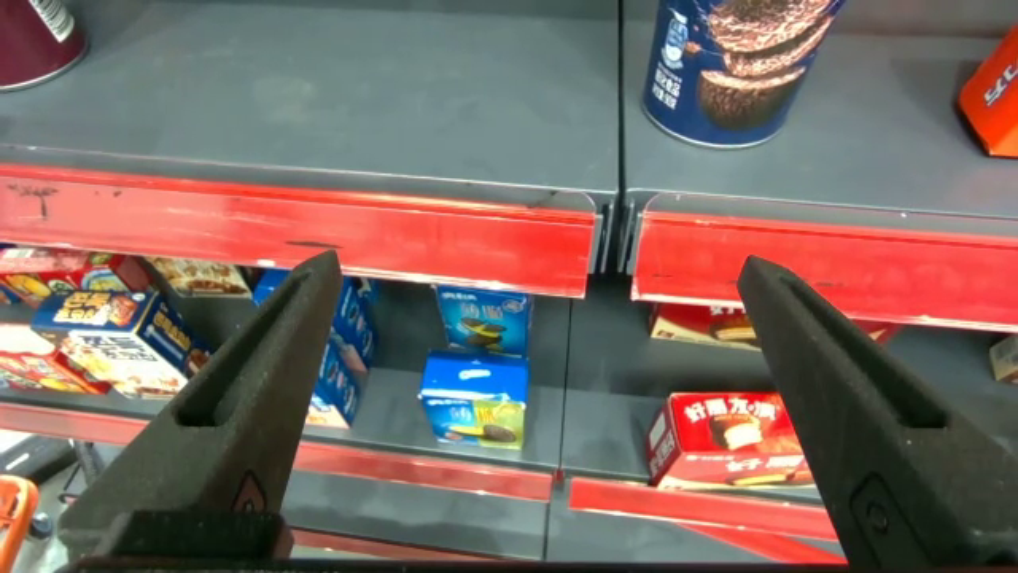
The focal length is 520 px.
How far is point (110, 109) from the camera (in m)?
0.27
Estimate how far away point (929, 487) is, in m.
0.07
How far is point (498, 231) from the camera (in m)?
0.23
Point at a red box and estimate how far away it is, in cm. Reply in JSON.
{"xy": [722, 443], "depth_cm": 44.9}
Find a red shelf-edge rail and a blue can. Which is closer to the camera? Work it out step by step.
Red shelf-edge rail: pixel (474, 244), depth ≈ 23.7 cm
Blue can: pixel (734, 54), depth ≈ 19.6 cm
Compare the depths: 19.6 < 23.7
Closer to the camera: blue can
